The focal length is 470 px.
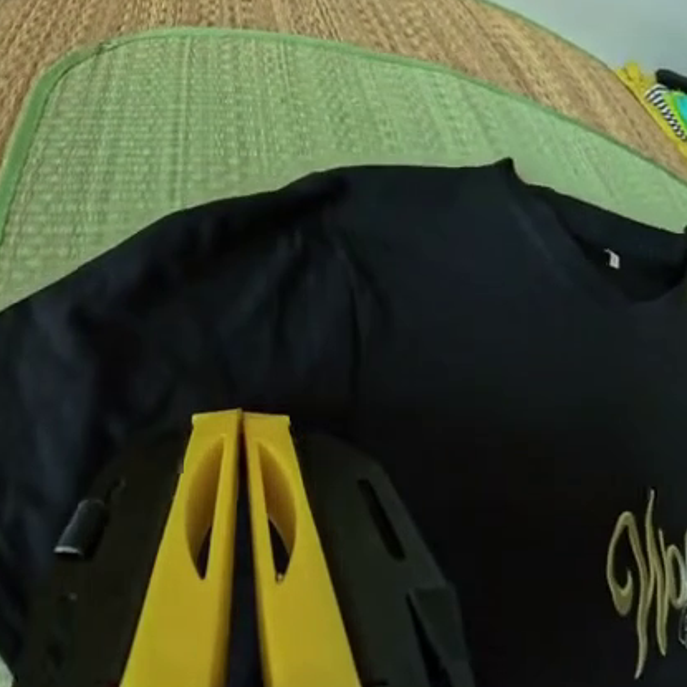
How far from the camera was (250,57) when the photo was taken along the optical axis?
368 millimetres

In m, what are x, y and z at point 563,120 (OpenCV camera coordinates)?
(0.269, -0.272, 0.514)

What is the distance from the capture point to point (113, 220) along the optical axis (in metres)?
0.247

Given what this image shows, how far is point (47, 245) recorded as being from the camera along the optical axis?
0.741 feet

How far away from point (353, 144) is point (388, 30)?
24.1cm

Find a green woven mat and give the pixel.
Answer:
(171, 106)

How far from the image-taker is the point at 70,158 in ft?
0.852

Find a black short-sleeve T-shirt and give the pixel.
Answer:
(467,371)

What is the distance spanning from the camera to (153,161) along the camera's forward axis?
27.9cm

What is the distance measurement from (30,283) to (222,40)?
29.4 centimetres

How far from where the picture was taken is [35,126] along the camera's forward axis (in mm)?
264

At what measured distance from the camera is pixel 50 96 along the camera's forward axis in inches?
11.08

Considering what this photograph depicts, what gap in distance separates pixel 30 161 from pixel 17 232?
63mm

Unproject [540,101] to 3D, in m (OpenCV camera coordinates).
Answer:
(0.243, -0.293, 0.514)

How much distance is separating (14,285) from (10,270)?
0.011 metres

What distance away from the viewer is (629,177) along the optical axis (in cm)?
51.5
